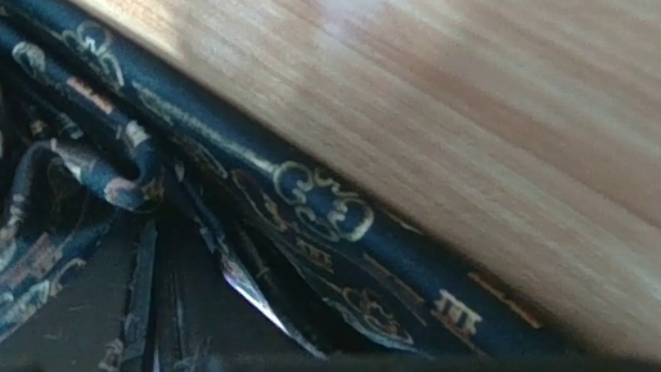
Quick one: point (560, 41) nearer the lens than point (203, 201)?
yes

How far is point (621, 297) from where the picture was taken (inches)?
3.0 inches

Point (304, 45) or point (22, 21), farther from camera?
point (22, 21)

Distance of point (250, 246) from the lens (inches)?
4.4 inches

Tell me the distance from the viewpoint to point (458, 270). Answer in inches.
3.6 inches

